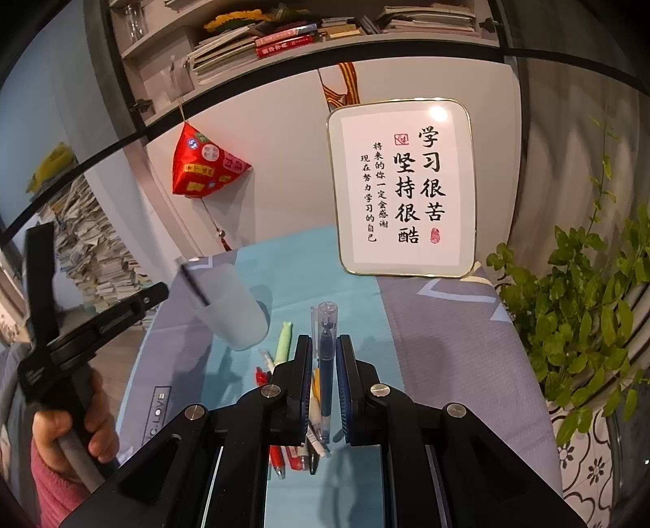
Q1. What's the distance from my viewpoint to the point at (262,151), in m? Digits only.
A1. 0.554

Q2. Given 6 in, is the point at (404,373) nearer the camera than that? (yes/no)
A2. no

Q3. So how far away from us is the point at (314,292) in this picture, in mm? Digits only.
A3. 361

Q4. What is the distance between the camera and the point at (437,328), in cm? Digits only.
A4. 26.7

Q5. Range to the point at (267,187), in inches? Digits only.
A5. 24.6

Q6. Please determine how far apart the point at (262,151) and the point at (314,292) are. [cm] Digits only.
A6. 41.1

